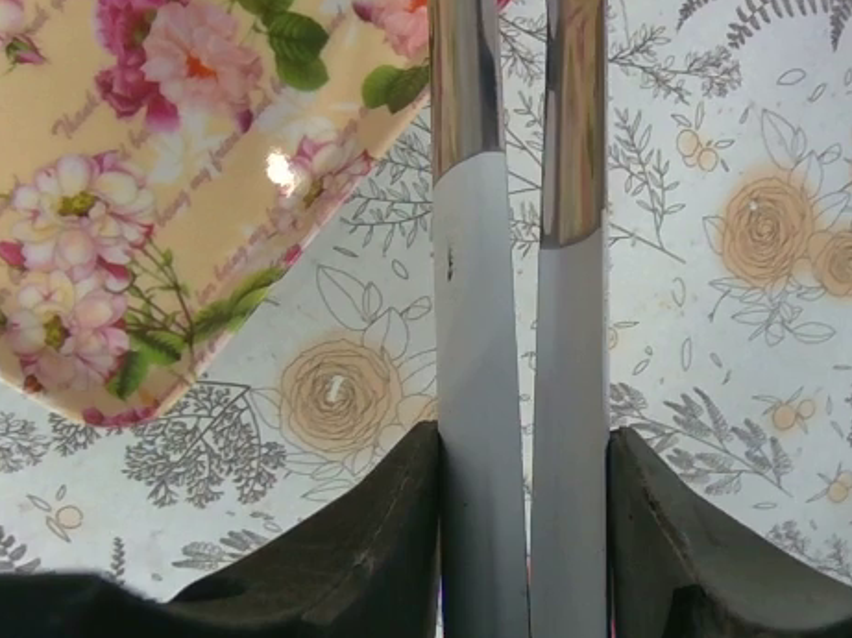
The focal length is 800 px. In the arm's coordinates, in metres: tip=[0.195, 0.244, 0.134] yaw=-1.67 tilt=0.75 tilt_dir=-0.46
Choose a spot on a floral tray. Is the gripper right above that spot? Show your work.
Floral tray: at (84, 89)
Where the gripper would land: (526, 445)
Offset right in the image ≈ -0.092 m
Offset up in the image ≈ 0.076 m
Image right, in the arm's axes = (cos(yaw), sin(yaw)) = (cos(-1.67), sin(-1.67)) = (-0.099, -0.995)
Image up, in the arm's axes = (-sin(yaw), cos(yaw)) = (0.995, -0.099)
Move = offset right × image right + offset up × image up = -0.092 × (-0.099, -0.995) + 0.076 × (0.995, -0.099) = (0.085, 0.084) m
Goal = tip + move = (0.195, 0.244) + (0.085, 0.084) = (0.280, 0.328) m
Distance to move = √(0.085² + 0.084²) = 0.120 m
Lined up (within 0.02 m)? 0.120 ≥ 0.02, so no
